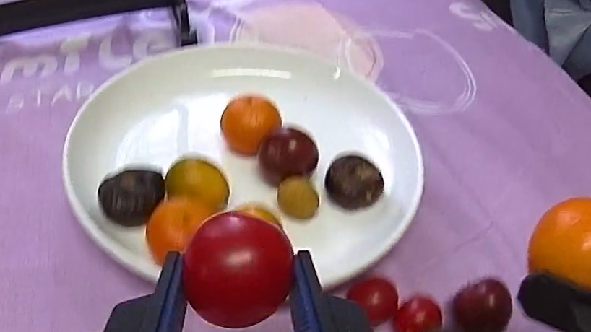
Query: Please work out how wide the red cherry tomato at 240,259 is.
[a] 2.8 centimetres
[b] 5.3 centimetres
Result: a
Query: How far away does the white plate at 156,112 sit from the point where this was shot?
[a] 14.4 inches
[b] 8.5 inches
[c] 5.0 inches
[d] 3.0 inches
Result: a
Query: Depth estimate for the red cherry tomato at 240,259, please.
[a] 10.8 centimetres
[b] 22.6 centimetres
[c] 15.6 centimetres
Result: a
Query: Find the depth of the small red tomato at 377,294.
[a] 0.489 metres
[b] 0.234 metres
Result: b
